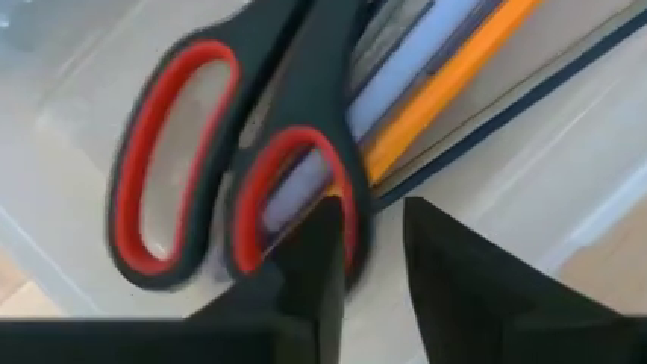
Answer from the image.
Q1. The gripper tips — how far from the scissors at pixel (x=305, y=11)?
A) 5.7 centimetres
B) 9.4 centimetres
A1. A)

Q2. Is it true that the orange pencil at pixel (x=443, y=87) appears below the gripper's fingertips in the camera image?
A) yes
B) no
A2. B)

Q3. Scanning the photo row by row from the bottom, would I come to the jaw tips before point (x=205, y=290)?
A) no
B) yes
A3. A)

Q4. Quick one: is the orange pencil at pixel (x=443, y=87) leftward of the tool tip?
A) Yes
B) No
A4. B)

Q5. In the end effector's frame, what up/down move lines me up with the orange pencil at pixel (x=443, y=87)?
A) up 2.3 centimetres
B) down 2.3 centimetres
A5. A)

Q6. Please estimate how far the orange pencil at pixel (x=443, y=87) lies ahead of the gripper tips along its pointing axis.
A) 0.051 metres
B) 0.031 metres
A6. B)

